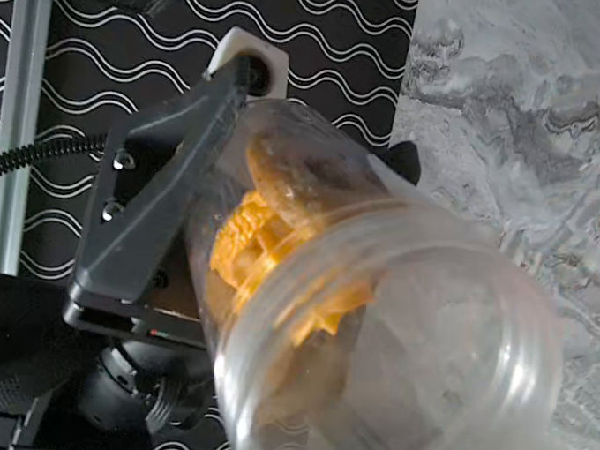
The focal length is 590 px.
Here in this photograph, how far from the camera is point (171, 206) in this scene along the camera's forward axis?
186mm

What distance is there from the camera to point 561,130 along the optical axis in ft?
1.492

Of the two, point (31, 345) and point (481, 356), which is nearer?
point (481, 356)

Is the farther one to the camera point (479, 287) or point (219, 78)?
point (219, 78)

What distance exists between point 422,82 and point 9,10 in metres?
0.416

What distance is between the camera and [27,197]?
0.630 meters

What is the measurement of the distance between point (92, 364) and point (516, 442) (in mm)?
220

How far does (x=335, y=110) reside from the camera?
29.51 inches

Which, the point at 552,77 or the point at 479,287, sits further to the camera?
the point at 552,77

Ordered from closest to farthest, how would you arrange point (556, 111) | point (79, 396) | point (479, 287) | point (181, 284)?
point (479, 287), point (181, 284), point (79, 396), point (556, 111)

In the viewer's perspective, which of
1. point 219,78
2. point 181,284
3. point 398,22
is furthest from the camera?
point 398,22

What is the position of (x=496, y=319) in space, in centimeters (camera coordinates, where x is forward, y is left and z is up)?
(10.3, -3.6, -1.6)

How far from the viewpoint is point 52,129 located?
63.7 centimetres

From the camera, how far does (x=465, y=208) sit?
0.557 m

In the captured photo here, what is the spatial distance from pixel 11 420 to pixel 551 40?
45.4 cm

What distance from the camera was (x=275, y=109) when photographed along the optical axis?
0.576 feet

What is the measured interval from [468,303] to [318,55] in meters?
0.661

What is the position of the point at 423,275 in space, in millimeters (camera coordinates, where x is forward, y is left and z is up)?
(98, -21, -8)

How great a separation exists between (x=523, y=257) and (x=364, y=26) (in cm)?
38.7

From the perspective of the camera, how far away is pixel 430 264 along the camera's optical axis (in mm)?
98

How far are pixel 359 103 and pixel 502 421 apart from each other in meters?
0.677

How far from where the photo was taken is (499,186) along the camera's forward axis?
51.5cm

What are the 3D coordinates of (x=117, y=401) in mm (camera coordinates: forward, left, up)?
(285, 84, -78)
